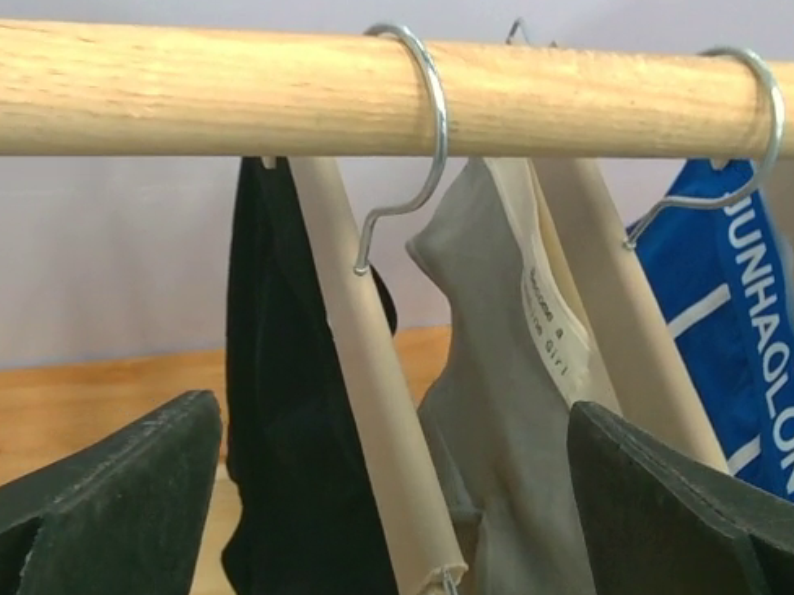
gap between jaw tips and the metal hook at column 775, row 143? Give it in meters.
0.129 m
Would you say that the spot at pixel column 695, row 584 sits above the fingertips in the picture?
no
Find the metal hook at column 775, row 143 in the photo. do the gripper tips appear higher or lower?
lower
